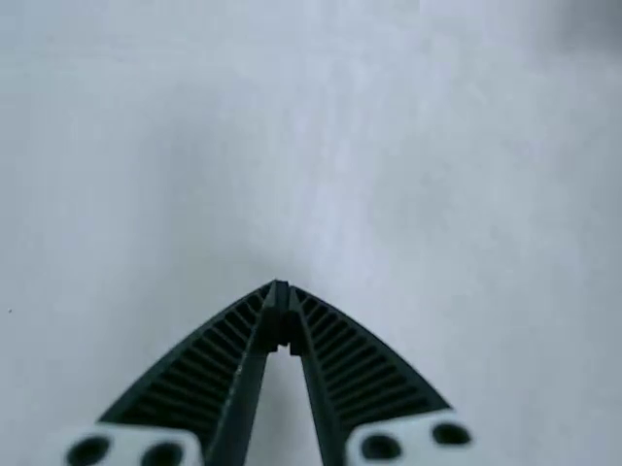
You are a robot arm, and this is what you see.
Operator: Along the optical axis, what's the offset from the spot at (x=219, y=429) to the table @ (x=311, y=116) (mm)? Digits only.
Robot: 92
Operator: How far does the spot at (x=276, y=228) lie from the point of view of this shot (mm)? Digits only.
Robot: 164
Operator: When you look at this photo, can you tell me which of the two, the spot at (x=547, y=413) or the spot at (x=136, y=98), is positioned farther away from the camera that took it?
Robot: spot at (x=136, y=98)
